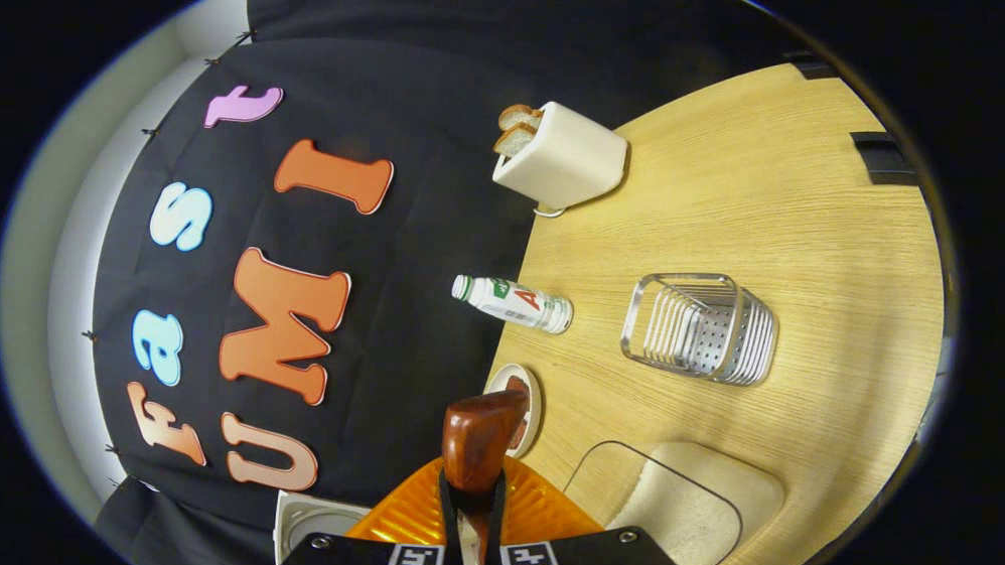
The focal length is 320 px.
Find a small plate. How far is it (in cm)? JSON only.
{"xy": [517, 417], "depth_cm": 10.6}
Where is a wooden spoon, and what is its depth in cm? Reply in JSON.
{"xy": [478, 436], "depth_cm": 10.0}
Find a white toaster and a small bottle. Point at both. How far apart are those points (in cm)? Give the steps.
White toaster: at (564, 157), depth ≈ 37.4 cm
Small bottle: at (517, 304), depth ≈ 44.8 cm
Difference in the image plane ≈ 23.0 cm
Depth difference = 44.8 - 37.4 = 7.4 cm
Total distance = sqrt(difference in the image plane^2 + depth difference^2) = sqrt(23.0^2 + 7.4^2) = 24.2 cm
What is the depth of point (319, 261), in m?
0.683
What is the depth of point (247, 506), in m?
0.697
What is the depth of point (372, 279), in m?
0.720
